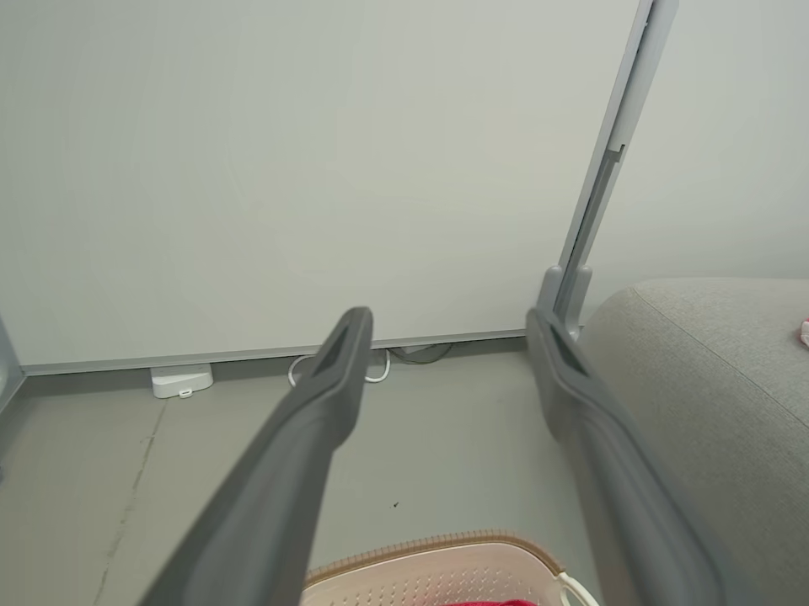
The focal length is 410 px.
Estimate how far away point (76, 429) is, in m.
0.608
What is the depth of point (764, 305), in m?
0.551
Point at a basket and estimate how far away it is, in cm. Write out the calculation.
Pixel: (473, 566)
Edges: (318, 568), (562, 568)
Size in pixels = 562 - 318 = 244 px
Real size ~ 23.1 cm
Depth = focal length * real size / size in pixels = 410 * 23.1 / 244 = 38.8 cm
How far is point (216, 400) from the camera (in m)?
0.711
